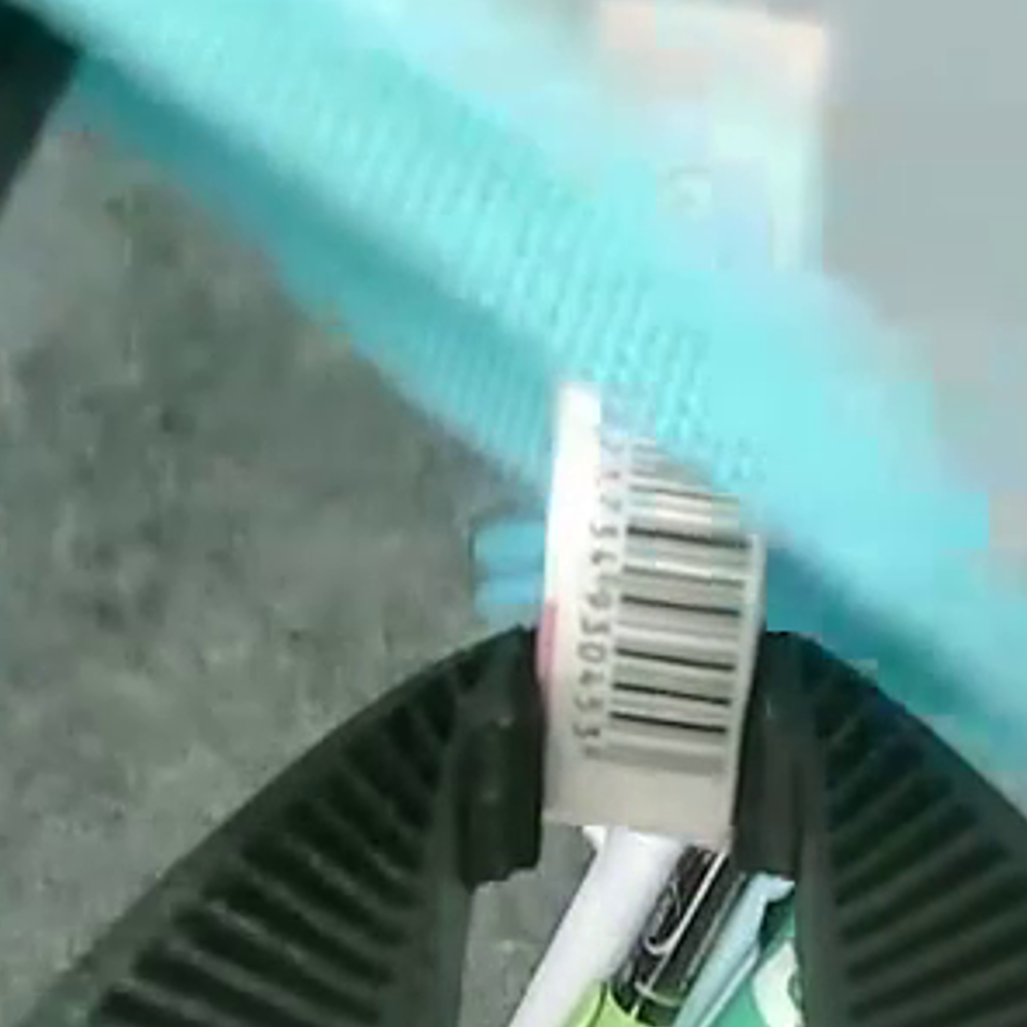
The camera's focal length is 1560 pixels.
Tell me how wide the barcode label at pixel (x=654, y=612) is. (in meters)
0.017
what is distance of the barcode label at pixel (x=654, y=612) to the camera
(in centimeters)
12.7
